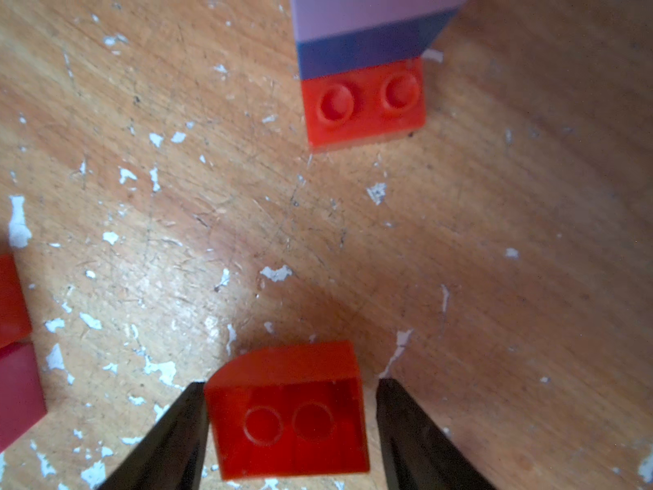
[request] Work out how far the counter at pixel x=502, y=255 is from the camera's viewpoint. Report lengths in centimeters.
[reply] Maybe 10.5 centimeters.
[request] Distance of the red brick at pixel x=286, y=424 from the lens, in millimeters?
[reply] It's about 86 millimeters away.
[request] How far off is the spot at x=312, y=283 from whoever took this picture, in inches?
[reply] It's roughly 4.0 inches from the lens.
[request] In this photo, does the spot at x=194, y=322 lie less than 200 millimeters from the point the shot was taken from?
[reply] yes
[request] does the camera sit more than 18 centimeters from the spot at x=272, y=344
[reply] no
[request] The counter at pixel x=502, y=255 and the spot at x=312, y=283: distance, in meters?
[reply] Around 0.067 meters, point to point.
